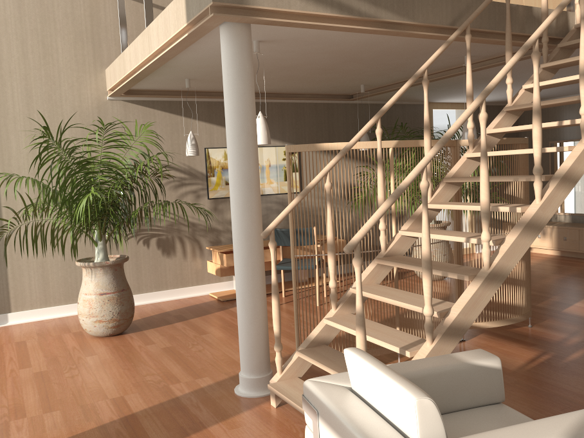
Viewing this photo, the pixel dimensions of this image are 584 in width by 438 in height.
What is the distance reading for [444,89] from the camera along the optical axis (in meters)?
7.22

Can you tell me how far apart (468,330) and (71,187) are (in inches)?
147

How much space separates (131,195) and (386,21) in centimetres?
287

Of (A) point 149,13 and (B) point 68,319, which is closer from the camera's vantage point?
(A) point 149,13

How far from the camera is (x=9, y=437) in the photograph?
3.36m

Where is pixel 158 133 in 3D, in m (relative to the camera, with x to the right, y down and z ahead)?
(-1.57, -1.01, 6.74)

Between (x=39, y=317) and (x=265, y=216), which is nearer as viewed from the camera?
(x=39, y=317)

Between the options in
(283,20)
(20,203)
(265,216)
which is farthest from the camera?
(265,216)

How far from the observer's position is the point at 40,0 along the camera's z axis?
6097 mm

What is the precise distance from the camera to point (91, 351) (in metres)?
4.96

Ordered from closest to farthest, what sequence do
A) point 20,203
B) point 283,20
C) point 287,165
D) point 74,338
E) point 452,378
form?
1. point 452,378
2. point 283,20
3. point 287,165
4. point 74,338
5. point 20,203

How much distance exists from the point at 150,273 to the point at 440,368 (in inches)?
193

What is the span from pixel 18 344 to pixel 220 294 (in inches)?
91.2

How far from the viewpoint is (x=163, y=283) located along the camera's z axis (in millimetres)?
6849

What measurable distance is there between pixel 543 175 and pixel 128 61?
3.84m

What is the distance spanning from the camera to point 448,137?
2.89m

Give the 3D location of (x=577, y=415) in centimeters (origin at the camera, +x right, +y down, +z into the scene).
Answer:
(97, 67, 192)

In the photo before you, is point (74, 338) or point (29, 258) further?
point (29, 258)

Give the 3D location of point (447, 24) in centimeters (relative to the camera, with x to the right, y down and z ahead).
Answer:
(115, -145, 421)

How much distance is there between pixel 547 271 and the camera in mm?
7338

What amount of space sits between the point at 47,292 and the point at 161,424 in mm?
3446

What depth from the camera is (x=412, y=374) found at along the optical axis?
242cm

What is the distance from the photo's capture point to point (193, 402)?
3712 millimetres
